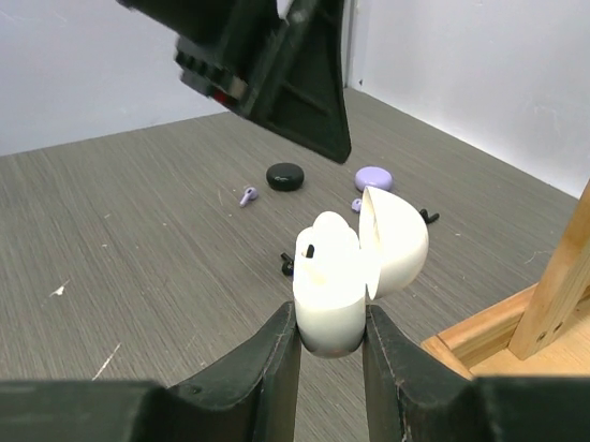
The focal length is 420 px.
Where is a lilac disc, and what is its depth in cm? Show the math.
Location: (370, 176)
Endpoints: (355, 179), (391, 178)
Size in pixels = √((391 − 355)² + (179 − 178)²) = 36 px
Physical size ≈ 4.7 cm
Depth = focal length × physical size ÷ size in pixels = 420 × 4.7 ÷ 36 = 54.8 cm
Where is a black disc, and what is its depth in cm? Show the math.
Location: (284, 176)
Endpoints: (266, 177), (304, 177)
Size in pixels = 304 − 266 = 38 px
Physical size ≈ 4.7 cm
Depth = focal length × physical size ÷ size in pixels = 420 × 4.7 ÷ 38 = 51.9 cm
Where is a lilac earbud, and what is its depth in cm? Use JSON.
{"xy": [251, 192], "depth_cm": 51.2}
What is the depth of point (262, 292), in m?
0.399
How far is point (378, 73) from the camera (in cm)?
83.4
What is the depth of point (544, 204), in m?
0.555
